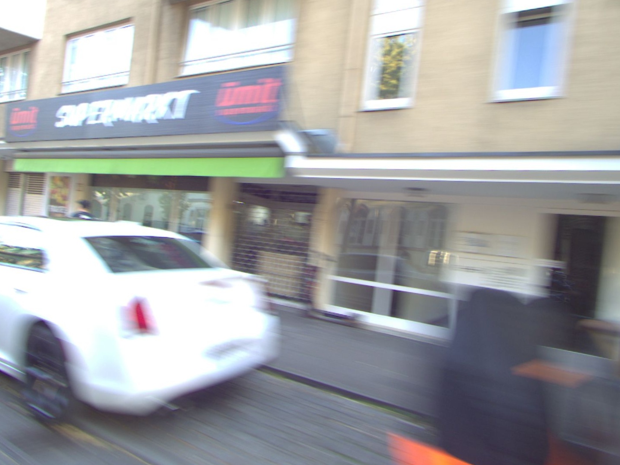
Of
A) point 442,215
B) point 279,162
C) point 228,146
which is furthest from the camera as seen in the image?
point 442,215

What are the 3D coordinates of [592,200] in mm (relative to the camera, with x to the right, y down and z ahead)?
(3537, -382, 5524)

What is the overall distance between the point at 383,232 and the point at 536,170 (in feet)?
14.7

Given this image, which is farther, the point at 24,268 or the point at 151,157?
the point at 151,157

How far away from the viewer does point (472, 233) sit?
22.1ft

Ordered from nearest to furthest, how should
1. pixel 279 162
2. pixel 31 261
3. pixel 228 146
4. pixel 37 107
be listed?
pixel 31 261 < pixel 279 162 < pixel 228 146 < pixel 37 107

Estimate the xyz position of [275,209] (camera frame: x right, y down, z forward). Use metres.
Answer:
(-0.88, -0.54, 10.70)

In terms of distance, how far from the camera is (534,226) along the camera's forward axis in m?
6.34

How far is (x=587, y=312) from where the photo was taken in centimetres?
1101

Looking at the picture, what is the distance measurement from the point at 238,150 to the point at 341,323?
138 inches

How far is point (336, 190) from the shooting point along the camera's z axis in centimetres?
751

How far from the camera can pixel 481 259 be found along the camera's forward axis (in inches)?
262

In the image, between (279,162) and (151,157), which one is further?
(151,157)

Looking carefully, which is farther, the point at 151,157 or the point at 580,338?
the point at 580,338

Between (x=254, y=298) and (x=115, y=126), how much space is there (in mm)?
6754

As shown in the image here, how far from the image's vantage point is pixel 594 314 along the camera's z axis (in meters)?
9.34

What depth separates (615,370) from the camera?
9.04ft

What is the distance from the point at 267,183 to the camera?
888cm

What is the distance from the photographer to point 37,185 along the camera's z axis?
15119mm

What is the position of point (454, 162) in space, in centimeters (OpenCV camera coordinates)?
(188, -87, 566)

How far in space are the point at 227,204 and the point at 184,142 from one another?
1.57 metres

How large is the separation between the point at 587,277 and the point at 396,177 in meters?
7.99

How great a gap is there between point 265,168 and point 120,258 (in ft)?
13.7
